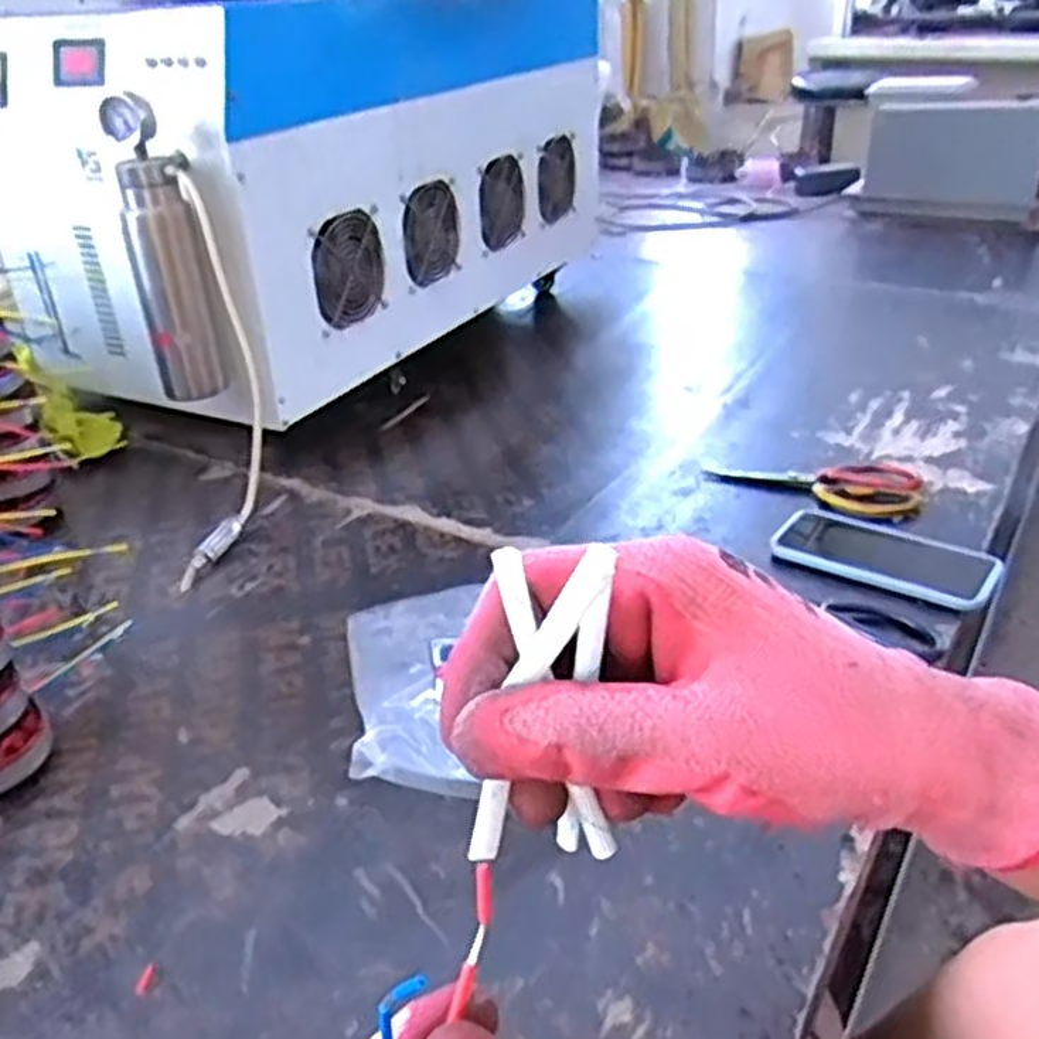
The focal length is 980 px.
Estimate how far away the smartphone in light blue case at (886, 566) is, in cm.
80.7
